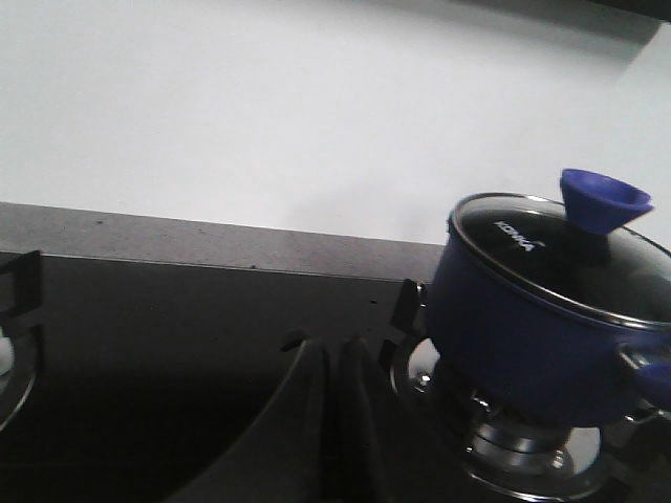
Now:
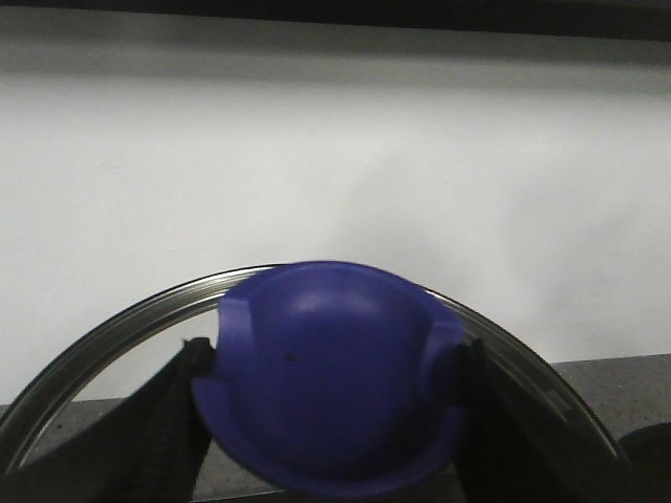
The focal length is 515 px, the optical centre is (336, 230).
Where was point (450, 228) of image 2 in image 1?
[398, 115]
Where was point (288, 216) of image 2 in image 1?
[286, 84]
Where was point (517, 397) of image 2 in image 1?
on the gripper
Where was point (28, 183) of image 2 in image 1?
[112, 25]
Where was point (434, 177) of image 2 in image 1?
[390, 72]
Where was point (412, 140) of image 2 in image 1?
[378, 41]
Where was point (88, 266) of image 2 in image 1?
[140, 98]
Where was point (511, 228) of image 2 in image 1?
[440, 123]
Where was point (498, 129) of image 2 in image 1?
[437, 42]
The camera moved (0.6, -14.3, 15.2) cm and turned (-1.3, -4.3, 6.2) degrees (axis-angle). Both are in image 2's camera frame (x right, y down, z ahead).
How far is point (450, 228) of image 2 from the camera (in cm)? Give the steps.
In image 1: (398, 115)
Lens distortion: small
Without the rotation = (398, 115) rotated by (1.3, 4.3, -6.2) degrees = (424, 93)
Shift in y = 93 - 228 = -135 px
Pixels from centre = 93 - 230 = -137 px
Depth = (focal length * move down - pixels from centre * move ahead) / shift = (515 * (-14.3) - (-137) * 15.2) / (-135) = (-7364.5 - (-2082.4)) / (-135) = -5282.1 / (-135) = 39.1 cm
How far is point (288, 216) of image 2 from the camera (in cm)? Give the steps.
In image 1: (286, 84)
Lens distortion: small
Without the rotation = (286, 84) rotated by (1.3, 4.3, -6.2) degrees = (308, 76)
Shift in y = 76 - 216 = -140 px
Pixels from centre = 76 - 230 = -154 px
Depth = (focal length * move down - pixels from centre * move ahead) / shift = (515 * (-14.3) - (-154) * 15.2) / (-140) = (-7364.5 - (-2340.8)) / (-140) = -5023.7 / (-140) = 35.9 cm
